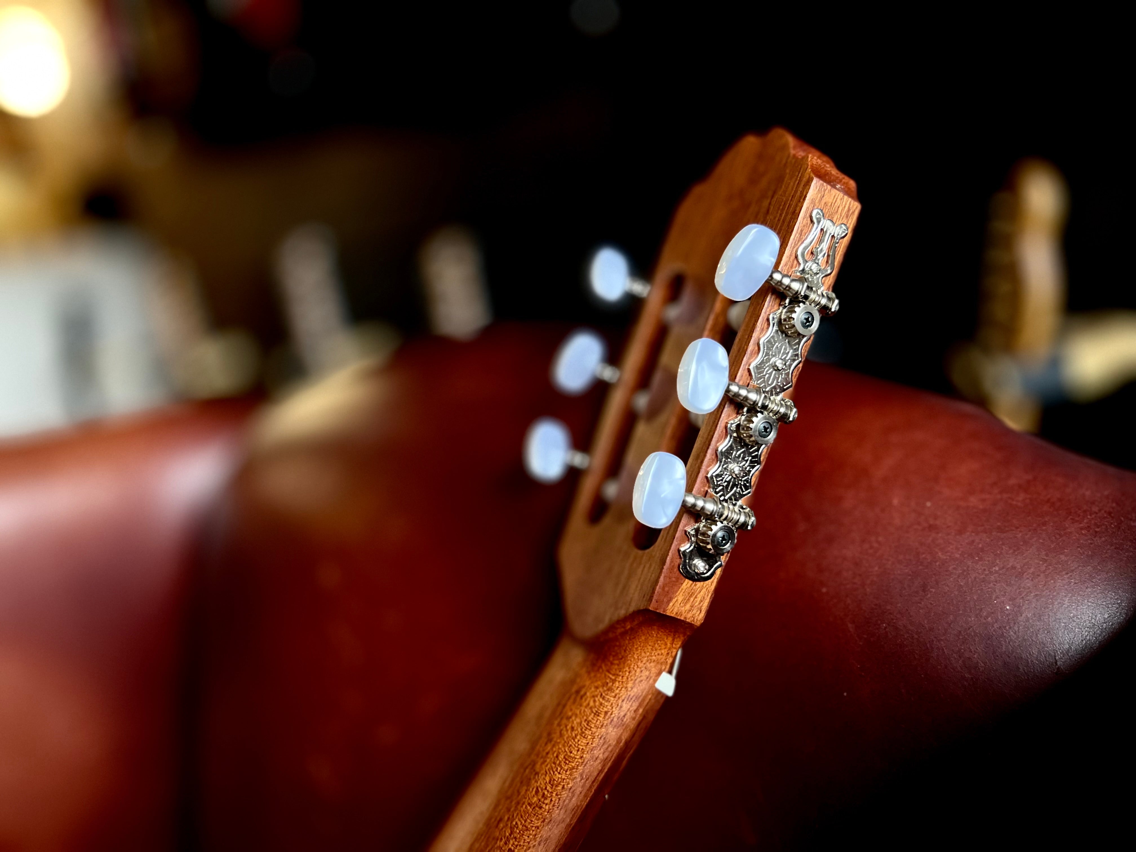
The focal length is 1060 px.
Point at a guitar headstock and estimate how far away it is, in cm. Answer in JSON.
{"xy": [690, 367], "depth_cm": 28.0}
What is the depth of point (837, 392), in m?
0.356
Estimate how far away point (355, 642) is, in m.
0.423
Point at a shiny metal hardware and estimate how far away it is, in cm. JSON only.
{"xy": [760, 400], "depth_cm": 28.4}
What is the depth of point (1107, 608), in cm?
27.8
